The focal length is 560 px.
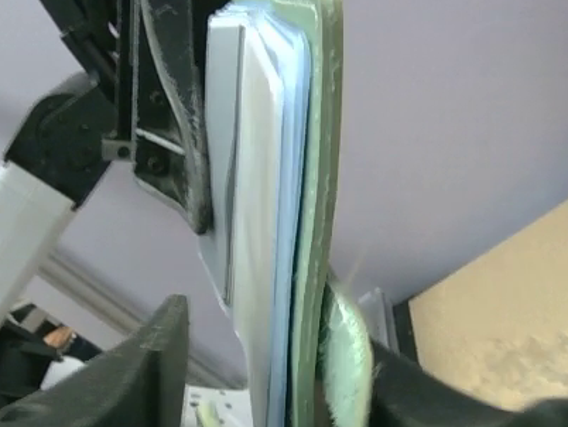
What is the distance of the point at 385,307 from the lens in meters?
0.743

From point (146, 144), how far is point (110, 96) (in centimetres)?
8.8

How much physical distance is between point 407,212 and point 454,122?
0.410 feet

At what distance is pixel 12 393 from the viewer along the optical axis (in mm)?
419

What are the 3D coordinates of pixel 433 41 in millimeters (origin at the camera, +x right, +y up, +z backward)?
(153, 176, -590)

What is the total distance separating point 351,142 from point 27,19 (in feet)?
1.246

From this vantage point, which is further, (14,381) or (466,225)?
(466,225)

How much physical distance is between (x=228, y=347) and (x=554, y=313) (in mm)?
466

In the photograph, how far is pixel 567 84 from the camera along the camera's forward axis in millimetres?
601

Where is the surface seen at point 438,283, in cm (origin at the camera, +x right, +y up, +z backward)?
(19.2, -8.8, -69.9)

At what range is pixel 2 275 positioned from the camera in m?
0.381

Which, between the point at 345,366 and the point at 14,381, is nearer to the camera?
the point at 345,366

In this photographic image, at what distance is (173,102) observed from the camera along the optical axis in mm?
218

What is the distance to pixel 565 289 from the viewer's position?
0.544 m

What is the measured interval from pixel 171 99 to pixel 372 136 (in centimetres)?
45.6

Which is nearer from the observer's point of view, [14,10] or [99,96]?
[99,96]

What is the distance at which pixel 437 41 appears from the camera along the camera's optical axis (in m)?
0.590

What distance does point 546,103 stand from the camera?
24.15 inches

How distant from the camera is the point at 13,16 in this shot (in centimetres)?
58.5

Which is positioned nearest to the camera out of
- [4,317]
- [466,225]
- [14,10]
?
[4,317]

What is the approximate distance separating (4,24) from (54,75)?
71mm

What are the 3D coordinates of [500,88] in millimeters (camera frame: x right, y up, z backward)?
(230, 132, -610)

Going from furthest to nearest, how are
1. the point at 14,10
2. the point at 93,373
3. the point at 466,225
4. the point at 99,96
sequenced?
the point at 466,225
the point at 14,10
the point at 99,96
the point at 93,373
